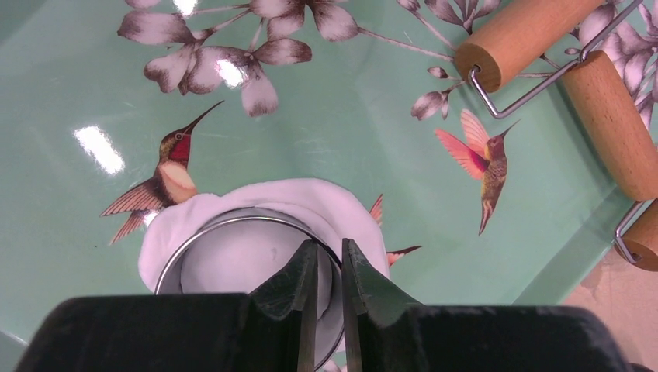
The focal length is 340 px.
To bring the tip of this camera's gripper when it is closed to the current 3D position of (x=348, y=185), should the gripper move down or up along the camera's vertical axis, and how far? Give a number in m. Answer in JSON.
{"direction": "up", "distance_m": 0.029}

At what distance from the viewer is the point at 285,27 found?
0.163m

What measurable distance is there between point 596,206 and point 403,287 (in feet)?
0.453

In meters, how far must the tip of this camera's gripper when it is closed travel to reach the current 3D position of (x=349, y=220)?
0.033

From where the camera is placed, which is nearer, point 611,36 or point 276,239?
point 276,239

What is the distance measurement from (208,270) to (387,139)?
0.371ft

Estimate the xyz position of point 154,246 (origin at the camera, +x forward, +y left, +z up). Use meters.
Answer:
(0.162, 0.088, -0.027)

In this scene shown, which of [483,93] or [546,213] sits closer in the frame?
[483,93]

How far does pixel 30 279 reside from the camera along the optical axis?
156mm

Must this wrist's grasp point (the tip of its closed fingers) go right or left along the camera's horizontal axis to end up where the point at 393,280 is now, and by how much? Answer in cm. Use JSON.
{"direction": "right", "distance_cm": 3.5}

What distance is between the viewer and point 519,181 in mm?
201

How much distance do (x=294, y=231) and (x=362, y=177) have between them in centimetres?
4.6

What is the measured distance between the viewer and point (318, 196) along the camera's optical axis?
0.570ft

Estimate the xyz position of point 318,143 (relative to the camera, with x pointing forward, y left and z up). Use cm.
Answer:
(17.3, 0.9, 2.4)

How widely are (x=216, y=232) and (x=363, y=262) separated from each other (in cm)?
8.4

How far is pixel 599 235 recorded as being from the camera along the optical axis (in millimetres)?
209

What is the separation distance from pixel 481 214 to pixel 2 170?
0.240 metres

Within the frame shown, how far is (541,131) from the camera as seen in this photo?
0.652 ft

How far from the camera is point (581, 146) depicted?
0.206 metres

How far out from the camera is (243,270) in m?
0.166

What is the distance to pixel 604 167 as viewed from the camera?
0.694ft

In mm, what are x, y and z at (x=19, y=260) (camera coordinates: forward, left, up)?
(154, 146, -32)

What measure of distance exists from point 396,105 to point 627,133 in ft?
0.414

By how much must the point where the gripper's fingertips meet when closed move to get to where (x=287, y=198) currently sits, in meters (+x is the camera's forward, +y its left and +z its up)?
(0.022, 0.022, 0.022)

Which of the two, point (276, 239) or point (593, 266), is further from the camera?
point (593, 266)
